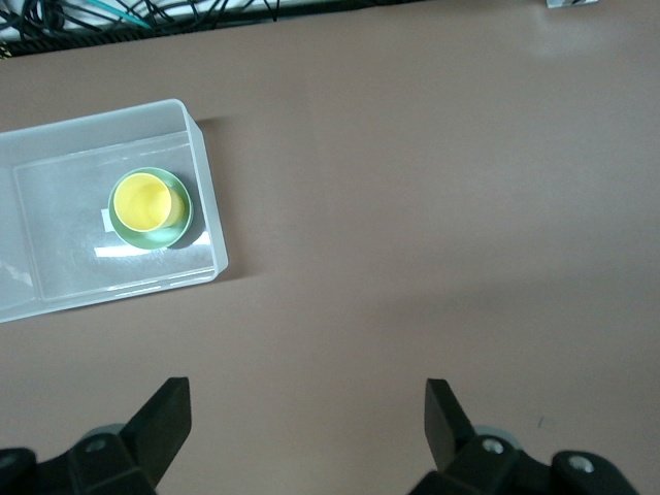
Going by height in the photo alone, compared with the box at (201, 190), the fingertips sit lower.
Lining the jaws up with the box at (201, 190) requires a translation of 16 centimetres left and 11 centimetres up.
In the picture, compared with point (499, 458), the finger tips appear higher.
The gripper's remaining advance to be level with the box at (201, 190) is 37 centimetres.
